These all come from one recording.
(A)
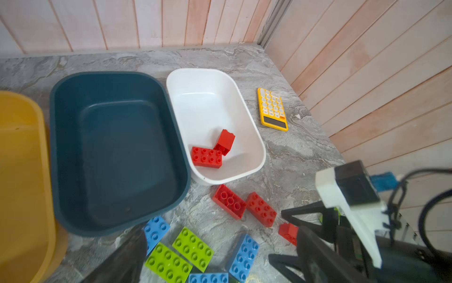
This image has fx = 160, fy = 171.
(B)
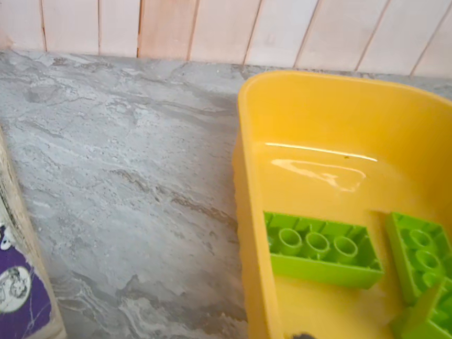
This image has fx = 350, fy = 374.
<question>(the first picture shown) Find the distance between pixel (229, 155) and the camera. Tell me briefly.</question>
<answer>It's 36.8 centimetres away.</answer>
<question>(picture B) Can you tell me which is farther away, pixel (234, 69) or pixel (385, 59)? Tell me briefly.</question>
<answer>It would be pixel (385, 59).</answer>
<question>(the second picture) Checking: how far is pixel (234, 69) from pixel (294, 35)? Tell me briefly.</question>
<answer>About 9.6 centimetres.</answer>
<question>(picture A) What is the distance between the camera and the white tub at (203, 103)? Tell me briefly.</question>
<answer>40.2 centimetres.</answer>
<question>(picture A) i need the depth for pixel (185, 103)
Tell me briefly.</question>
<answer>Pixel (185, 103) sits about 38.1 centimetres away.</answer>
